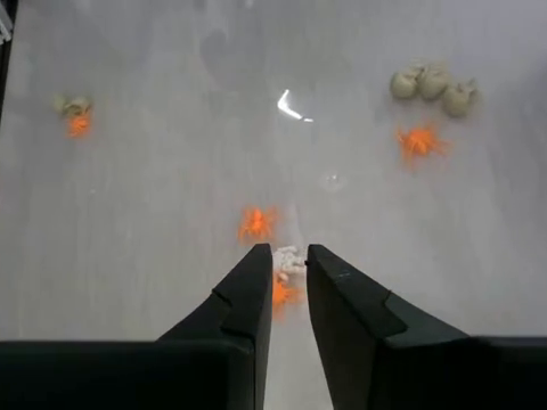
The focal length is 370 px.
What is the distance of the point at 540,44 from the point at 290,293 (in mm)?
210

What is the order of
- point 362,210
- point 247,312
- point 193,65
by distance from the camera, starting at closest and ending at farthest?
1. point 247,312
2. point 362,210
3. point 193,65

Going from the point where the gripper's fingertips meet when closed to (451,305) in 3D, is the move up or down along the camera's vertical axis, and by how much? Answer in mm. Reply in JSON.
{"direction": "down", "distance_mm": 34}

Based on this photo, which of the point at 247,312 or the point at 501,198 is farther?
the point at 501,198

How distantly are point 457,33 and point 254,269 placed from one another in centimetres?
23.6

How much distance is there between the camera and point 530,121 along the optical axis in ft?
0.692

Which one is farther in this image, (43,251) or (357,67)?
(43,251)

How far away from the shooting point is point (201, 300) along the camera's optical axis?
0.240 meters

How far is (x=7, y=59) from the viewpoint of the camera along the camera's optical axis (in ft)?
1.379

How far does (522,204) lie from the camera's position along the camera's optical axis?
0.198 m

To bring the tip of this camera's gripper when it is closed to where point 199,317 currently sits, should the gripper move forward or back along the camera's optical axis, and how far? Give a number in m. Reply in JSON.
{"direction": "back", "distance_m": 0.045}

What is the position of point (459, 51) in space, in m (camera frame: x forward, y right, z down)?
(0.238, 0.119, -0.098)

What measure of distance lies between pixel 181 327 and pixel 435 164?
198mm

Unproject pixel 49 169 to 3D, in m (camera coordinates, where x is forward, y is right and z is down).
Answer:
(0.330, -0.205, -0.033)

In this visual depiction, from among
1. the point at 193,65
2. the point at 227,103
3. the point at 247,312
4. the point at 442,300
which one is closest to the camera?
the point at 247,312

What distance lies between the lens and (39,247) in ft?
0.991

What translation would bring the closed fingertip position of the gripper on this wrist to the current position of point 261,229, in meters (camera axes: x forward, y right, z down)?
(0.132, -0.015, -0.002)

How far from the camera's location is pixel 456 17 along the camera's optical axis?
0.247 m

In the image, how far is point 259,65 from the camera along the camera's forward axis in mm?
289

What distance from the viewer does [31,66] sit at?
39.8cm

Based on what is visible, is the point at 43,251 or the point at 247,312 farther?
the point at 43,251

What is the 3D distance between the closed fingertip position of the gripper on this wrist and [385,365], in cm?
5.2

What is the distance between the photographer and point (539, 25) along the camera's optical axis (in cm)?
22.7

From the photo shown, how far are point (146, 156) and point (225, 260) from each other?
0.116 meters

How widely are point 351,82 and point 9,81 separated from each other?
1.257ft

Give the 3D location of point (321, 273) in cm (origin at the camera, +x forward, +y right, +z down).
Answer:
(8.9, 1.2, 1.6)

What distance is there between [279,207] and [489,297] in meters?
0.126
